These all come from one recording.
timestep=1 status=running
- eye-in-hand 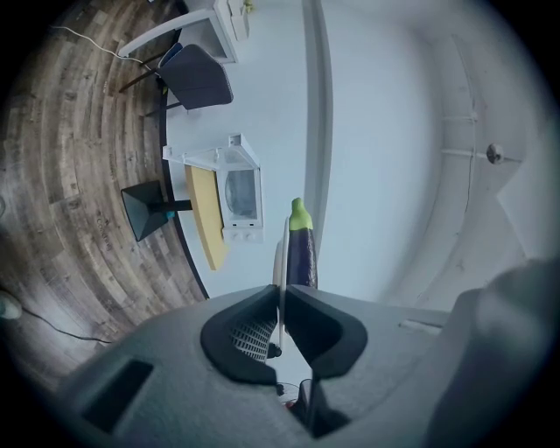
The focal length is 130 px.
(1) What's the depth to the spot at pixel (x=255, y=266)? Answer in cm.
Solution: It's about 146.7 cm away.
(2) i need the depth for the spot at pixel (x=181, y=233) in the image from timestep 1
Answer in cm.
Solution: The spot at pixel (x=181, y=233) in the image from timestep 1 sits about 121.0 cm away.
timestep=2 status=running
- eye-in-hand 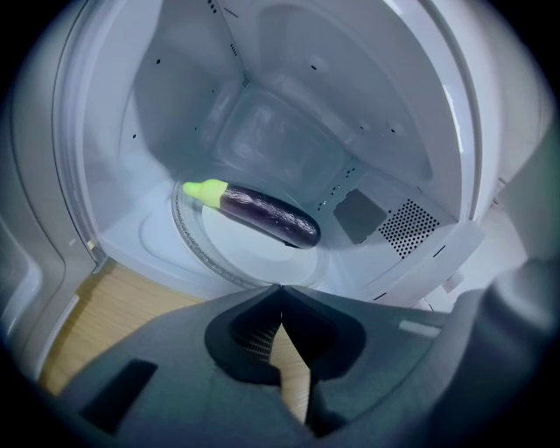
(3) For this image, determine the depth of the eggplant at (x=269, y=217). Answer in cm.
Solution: I'd estimate 15.1 cm.
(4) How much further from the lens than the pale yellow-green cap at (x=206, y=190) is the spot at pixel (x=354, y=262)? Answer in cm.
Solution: 6.8 cm.
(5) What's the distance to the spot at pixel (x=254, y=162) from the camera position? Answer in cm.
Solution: Around 27.3 cm.
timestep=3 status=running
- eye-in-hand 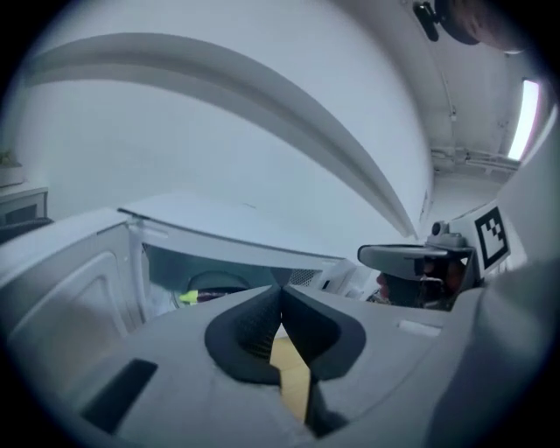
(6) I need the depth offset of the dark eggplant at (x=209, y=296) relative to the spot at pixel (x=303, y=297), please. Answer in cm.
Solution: Roughly 15.4 cm.
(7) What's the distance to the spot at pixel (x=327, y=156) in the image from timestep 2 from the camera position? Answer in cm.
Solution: 27.5 cm or so.
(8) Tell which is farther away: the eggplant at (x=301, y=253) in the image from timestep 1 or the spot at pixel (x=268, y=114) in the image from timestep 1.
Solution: The spot at pixel (x=268, y=114) in the image from timestep 1 is further.
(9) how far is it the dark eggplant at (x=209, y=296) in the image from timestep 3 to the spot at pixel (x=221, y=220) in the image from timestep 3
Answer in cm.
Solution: Close to 17.5 cm.
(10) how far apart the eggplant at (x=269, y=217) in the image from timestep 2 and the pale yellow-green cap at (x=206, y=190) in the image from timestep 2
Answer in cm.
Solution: I'd say 7.4 cm.
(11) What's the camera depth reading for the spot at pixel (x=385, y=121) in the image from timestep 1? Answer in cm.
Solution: About 79.1 cm.
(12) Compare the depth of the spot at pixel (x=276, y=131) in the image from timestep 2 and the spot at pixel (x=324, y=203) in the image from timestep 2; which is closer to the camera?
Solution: The closer one is the spot at pixel (x=276, y=131) in the image from timestep 2.
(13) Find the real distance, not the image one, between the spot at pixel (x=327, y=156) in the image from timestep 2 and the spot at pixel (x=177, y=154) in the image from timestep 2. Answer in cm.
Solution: Best guess: 28.8 cm.
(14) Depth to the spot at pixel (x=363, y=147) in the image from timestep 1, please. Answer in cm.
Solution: That's 88.5 cm.
